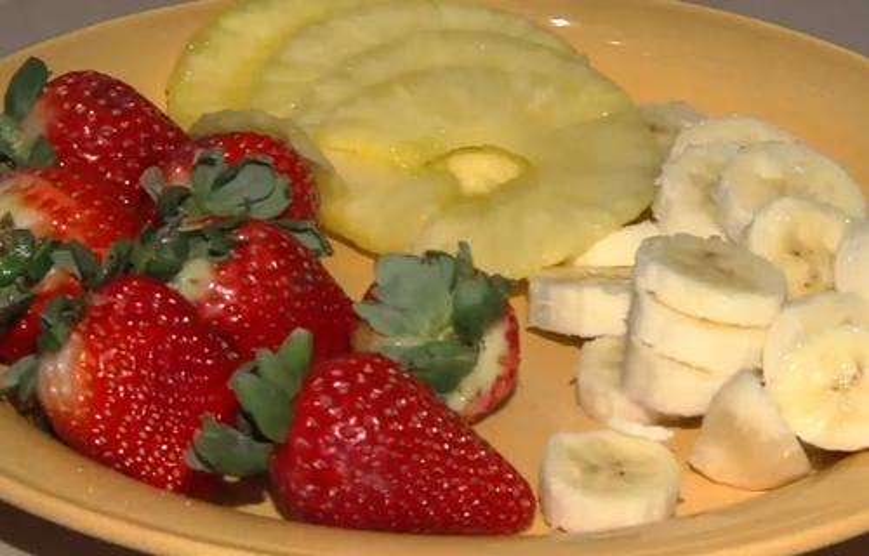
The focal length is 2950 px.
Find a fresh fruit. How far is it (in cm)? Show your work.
Location: (506, 131)
Endpoints: (336, 162), (656, 162)
Size in pixels = 656 - 336 = 320 px
Actual size ~ 6.7 cm
Distance from the camera = focal length * actual size / size in pixels = 2950 * 6.7 / 320 = 61.8 cm
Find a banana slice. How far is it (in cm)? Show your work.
Location: (709, 280)
Endpoints: (636, 258), (782, 299)
Size in pixels = sqrt((782 - 636)**2 + (299 - 258)**2) = 152 px
Actual size ~ 2.9 cm
Distance from the camera = focal length * actual size / size in pixels = 2950 * 2.9 / 152 = 56.3 cm
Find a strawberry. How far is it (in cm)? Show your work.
Location: (365, 449)
Endpoints: (205, 421), (532, 504)
Size in pixels = sqrt((532 - 205)**2 + (504 - 421)**2) = 337 px
Actual size ~ 5.8 cm
Distance from the camera = focal length * actual size / size in pixels = 2950 * 5.8 / 337 = 50.8 cm
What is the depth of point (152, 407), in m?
0.515
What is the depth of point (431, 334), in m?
0.532
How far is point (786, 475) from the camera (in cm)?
54.2
